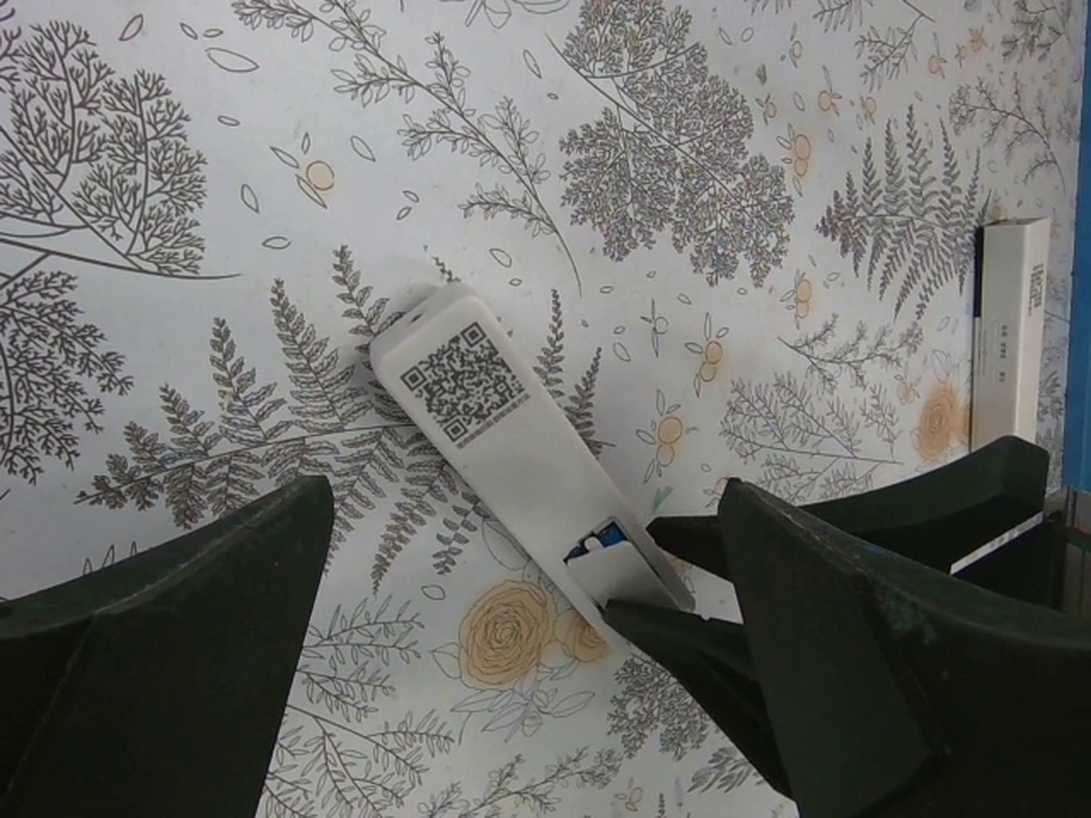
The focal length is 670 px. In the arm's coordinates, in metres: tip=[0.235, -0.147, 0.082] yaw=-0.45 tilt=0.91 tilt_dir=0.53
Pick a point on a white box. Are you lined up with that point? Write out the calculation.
White box: pixel (1010, 333)
Spot straight below the gripper: (402, 447)
Error right in the picture ≈ 0.348 m
Error up in the picture ≈ 0.028 m
Picture right, in the arm's axes = (cos(yaw), sin(yaw)) = (cos(-0.45), sin(-0.45)) = (0.900, -0.435)
Picture up, in the arm's axes = (-sin(yaw), cos(yaw)) = (0.435, 0.900)
Move = error right · picture right + error up · picture up = 0.348 · (0.900, -0.435) + 0.028 · (0.435, 0.900) = (0.325, -0.126) m
New position = tip + move = (0.235, -0.147) + (0.325, -0.126) = (0.560, -0.273) m
Distance to move = √(0.325² + (-0.126)²) = 0.349 m
Lined up (within 0.02 m)? 0.349 ≥ 0.02, so no
